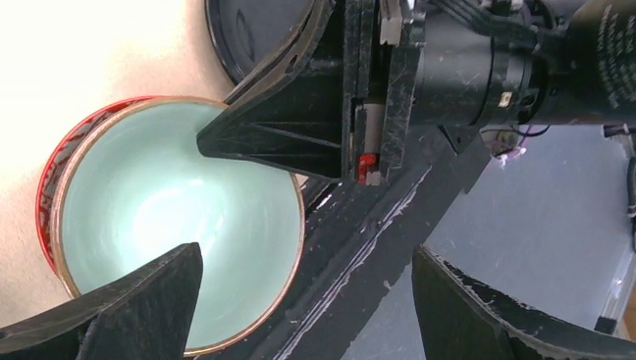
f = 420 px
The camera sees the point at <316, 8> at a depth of 0.166 meters.
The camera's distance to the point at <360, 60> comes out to 0.162 meters.
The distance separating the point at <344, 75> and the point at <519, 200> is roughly 0.438 meters.
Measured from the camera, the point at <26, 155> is 0.236 meters away.
